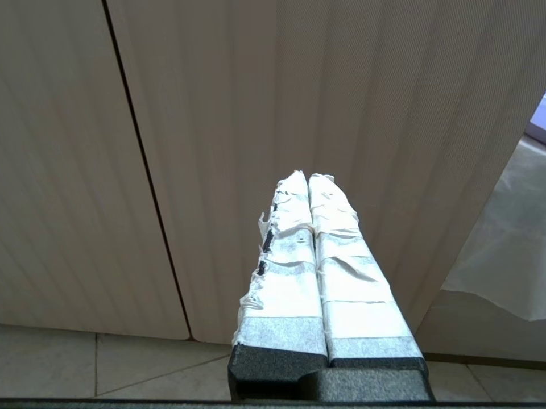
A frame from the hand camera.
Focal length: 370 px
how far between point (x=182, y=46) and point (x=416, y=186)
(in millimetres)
~300 millimetres
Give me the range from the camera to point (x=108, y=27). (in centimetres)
~34.6 centimetres
